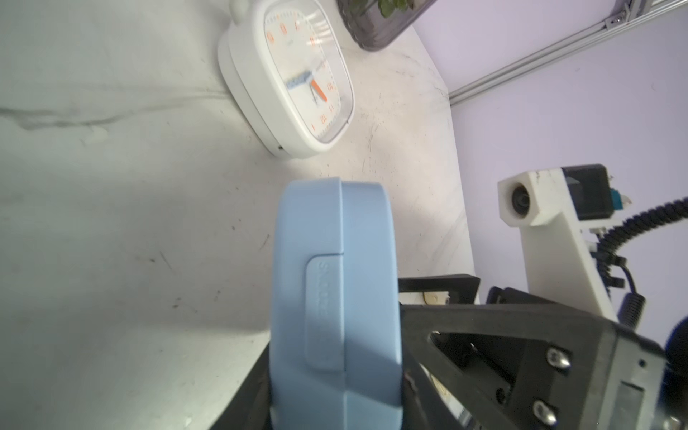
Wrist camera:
Can you tell how far the blue alarm at (334, 298) is from the camera? Tell me briefly. 69 millimetres, roughly.
Can you tell how far point (573, 83) is from the camera? Tell me briefly. 603 millimetres, roughly.
Can you tell how far point (222, 287) is from the camera? Tell me briefly. 136 millimetres, roughly.
Can you tell how far point (217, 233) is from the camera? Tell me briefly. 139 millimetres, roughly.
Can you tell how far point (607, 378) is from the camera? Tell me briefly. 91 millimetres, roughly.
Can you tell how far point (497, 290) is from the camera? Tell me briefly. 188 millimetres, roughly.
What's the length of the vector from the blue alarm at (334, 298) to point (573, 83)? Tell me briefly. Straight line: 859 millimetres.
